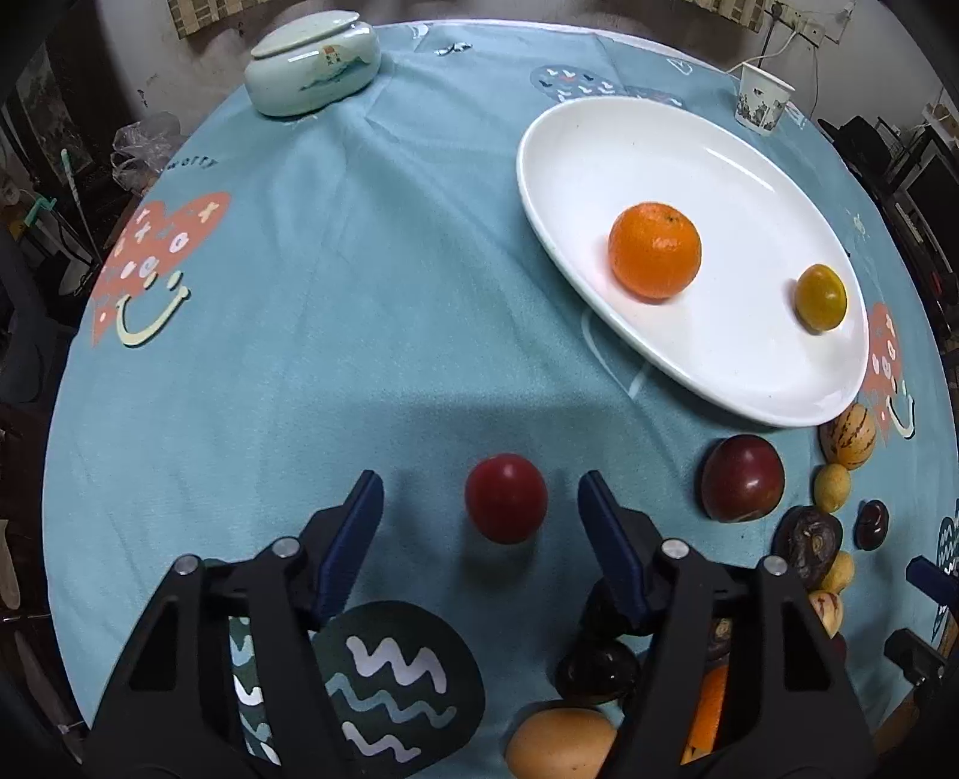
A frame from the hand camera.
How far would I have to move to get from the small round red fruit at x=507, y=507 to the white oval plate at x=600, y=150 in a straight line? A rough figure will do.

0.23m

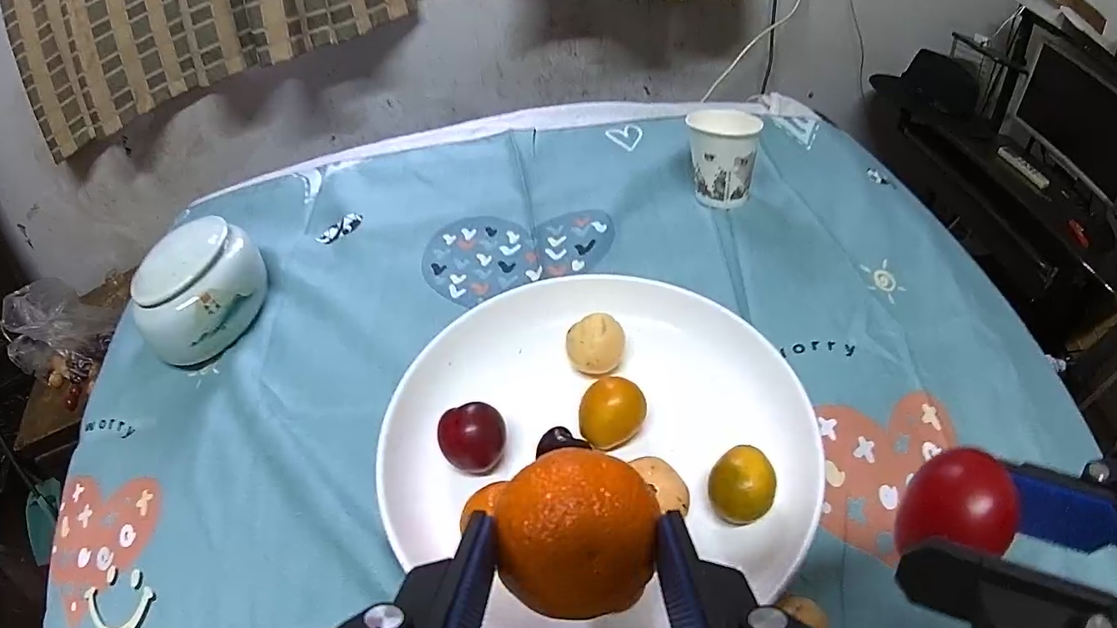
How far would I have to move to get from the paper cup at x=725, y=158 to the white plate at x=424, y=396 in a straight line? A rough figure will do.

0.33m

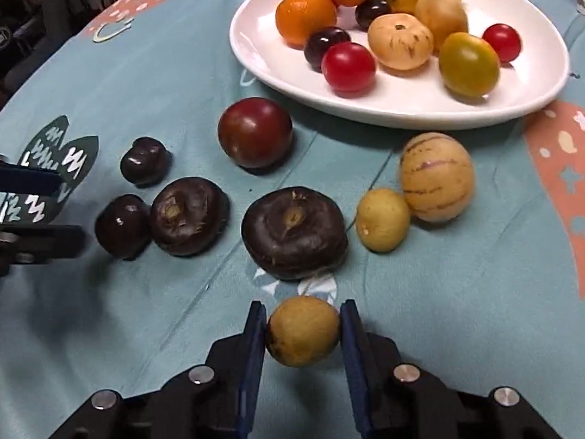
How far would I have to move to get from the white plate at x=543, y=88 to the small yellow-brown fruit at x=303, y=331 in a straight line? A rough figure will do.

0.19m

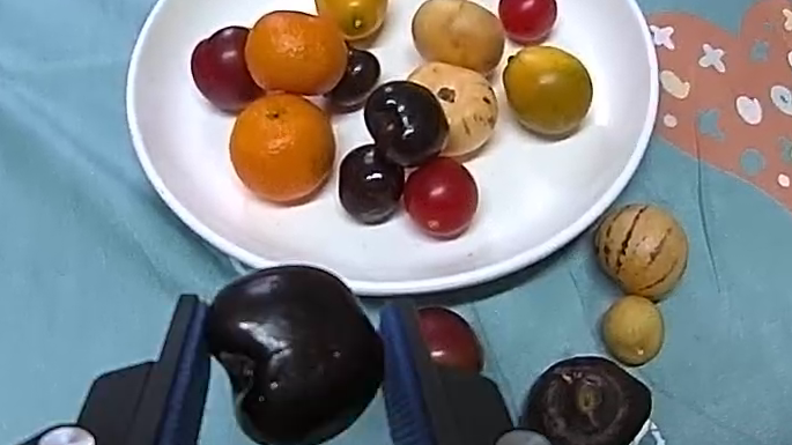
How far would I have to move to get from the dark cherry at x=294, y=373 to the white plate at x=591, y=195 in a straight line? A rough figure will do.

0.21m

